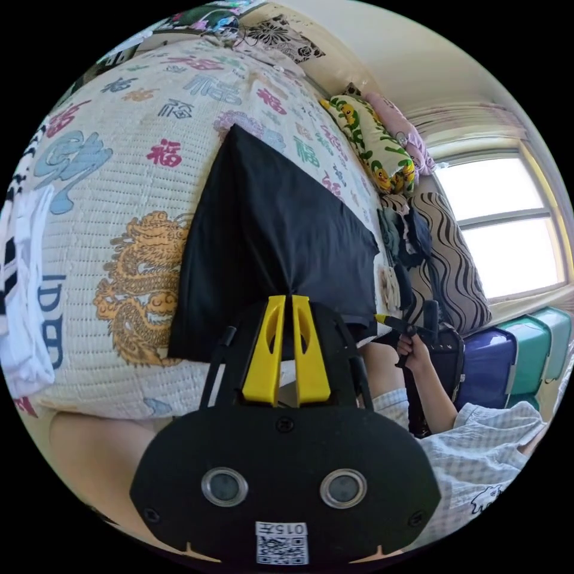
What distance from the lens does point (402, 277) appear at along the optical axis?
81.2 centimetres

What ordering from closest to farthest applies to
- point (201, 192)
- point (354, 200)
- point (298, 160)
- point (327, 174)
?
point (201, 192), point (298, 160), point (327, 174), point (354, 200)

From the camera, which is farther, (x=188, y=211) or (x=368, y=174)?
(x=368, y=174)

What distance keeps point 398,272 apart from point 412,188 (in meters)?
1.36

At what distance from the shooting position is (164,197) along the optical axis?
0.19m

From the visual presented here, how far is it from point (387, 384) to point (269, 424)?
0.74 metres

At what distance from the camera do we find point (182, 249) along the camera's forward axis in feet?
0.68

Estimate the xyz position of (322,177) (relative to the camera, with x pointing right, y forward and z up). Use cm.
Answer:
(12.4, 52.5, 42.7)

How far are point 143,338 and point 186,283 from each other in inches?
3.54

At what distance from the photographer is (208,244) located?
22.7 centimetres

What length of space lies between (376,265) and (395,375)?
0.54 m

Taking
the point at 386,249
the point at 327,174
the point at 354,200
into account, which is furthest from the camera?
the point at 386,249

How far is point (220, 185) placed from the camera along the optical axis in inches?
9.68

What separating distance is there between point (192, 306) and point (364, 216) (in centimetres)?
90.1

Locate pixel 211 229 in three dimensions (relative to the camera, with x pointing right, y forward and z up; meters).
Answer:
(-0.118, 0.232, 0.099)

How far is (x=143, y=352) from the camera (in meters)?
0.15

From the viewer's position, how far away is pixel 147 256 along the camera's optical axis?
17.2 centimetres

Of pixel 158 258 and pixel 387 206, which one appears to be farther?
pixel 387 206

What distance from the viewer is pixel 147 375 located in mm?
145

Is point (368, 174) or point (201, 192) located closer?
point (201, 192)

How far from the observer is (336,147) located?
747 millimetres

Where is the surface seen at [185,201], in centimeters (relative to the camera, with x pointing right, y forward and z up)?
(-16.4, 21.4, 14.6)

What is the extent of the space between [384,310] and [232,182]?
0.85 metres
